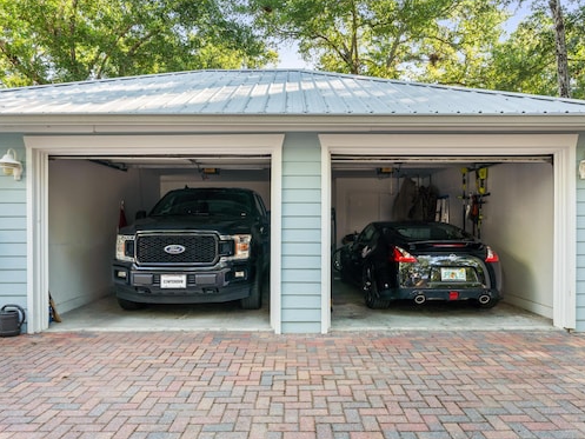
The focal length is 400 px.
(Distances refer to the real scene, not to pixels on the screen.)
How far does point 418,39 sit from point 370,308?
13.8 metres

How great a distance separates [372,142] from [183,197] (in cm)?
327

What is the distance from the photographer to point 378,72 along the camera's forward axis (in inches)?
638

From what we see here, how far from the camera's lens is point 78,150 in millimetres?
4810

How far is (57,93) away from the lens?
557cm

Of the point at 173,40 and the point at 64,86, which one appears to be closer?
the point at 64,86

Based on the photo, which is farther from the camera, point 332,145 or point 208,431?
point 332,145

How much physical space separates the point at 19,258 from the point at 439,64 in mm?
16637

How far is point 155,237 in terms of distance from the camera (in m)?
5.09

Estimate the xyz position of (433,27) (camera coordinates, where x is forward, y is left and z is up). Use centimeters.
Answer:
(1562, -552, 748)

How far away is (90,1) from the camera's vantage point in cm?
1438

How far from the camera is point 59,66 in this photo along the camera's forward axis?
14.0 m

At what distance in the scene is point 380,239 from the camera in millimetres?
5859

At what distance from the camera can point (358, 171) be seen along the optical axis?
31.6 ft

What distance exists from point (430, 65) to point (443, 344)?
15.4 meters

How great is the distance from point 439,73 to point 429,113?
14.1 m

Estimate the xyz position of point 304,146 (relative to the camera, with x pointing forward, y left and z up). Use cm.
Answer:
(469, -14, 86)

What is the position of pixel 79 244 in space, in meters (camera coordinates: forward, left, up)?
(6.15, 3.30, -0.39)

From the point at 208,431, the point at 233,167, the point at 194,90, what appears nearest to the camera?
the point at 208,431

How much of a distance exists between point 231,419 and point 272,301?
7.14 feet

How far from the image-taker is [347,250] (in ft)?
24.5

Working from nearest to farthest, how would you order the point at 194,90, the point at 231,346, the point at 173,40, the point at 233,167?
the point at 231,346 → the point at 194,90 → the point at 233,167 → the point at 173,40
